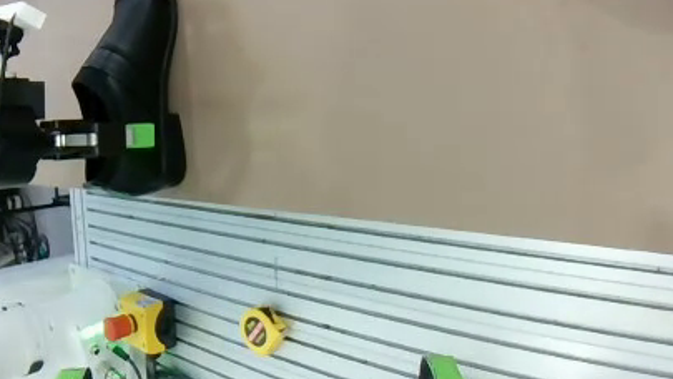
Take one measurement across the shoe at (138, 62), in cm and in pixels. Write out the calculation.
True span ≈ 8.6 cm
Endpoints: (84, 66), (170, 61)
Span in pixels = √((170 - 84)² + (66 - 61)²) = 86 px
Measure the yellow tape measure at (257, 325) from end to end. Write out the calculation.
True span ≈ 6.1 cm
Endpoints: (245, 313), (278, 346)
Span in pixels = √((278 - 245)² + (346 - 313)²) = 47 px
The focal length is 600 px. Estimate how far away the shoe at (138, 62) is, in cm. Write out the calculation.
Distance = focal length × true span / span in pixels = 600 × 8.6 / 86 = 60.0 cm
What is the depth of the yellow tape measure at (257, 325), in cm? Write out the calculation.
Distance = focal length × true span / span in pixels = 600 × 6.1 / 47 = 77.9 cm
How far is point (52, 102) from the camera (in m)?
0.816
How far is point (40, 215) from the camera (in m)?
3.082
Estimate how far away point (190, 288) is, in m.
0.878
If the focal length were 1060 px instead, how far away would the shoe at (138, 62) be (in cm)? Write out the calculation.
Distance = focal length × true span / span in pixels = 1060 × 8.6 / 86 = 106.0 cm
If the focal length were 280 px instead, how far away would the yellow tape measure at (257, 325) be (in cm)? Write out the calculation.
Distance = focal length × true span / span in pixels = 280 × 6.1 / 47 = 36.3 cm
